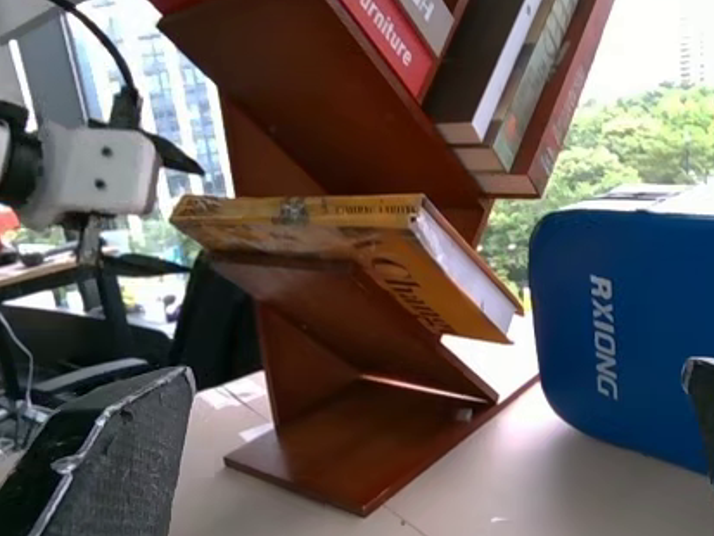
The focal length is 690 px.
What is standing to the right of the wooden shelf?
A blue case

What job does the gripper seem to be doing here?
Possibly shelving or retrieving books

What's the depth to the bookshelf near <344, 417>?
0.547 metres.

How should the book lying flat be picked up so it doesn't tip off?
Grip it firmly and keep it level

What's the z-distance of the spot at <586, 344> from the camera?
0.437 metres.

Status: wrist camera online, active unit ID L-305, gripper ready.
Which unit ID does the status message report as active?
L-305

